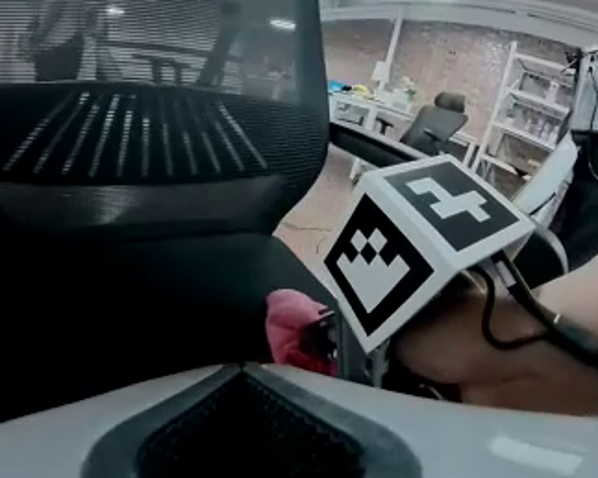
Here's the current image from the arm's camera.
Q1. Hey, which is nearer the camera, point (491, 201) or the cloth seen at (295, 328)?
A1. point (491, 201)

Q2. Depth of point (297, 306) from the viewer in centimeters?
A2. approx. 29.4 centimetres

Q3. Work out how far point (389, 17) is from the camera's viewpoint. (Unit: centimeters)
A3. approx. 406.5 centimetres

